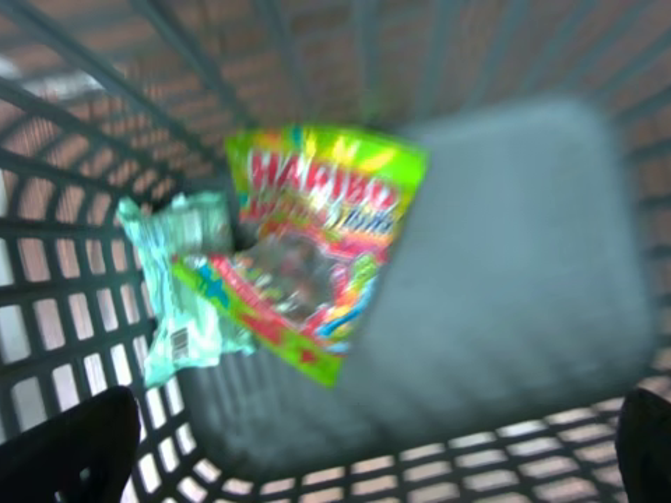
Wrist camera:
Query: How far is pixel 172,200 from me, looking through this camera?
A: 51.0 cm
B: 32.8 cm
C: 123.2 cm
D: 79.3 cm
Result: B
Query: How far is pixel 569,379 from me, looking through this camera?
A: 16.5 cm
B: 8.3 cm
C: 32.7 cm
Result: C
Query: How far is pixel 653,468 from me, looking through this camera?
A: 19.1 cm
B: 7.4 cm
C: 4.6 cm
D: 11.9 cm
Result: B
